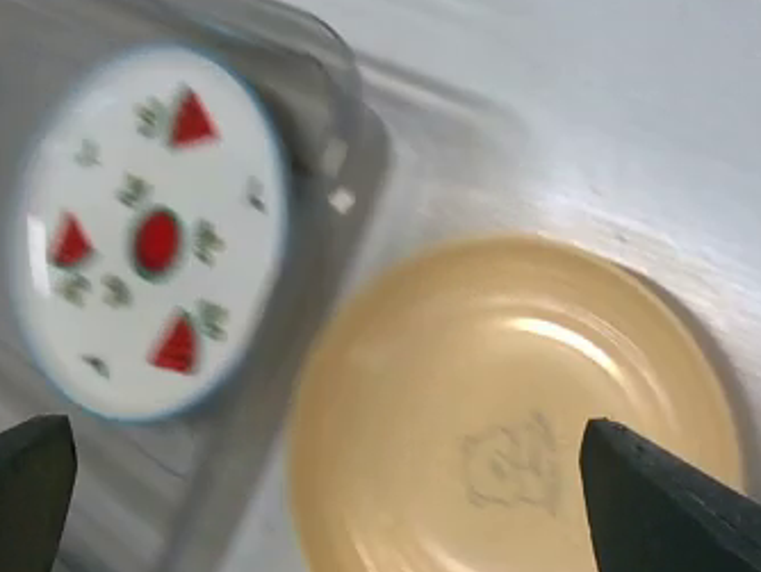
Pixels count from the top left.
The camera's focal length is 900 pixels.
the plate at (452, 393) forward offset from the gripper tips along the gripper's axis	6.1 inches
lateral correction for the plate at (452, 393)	right
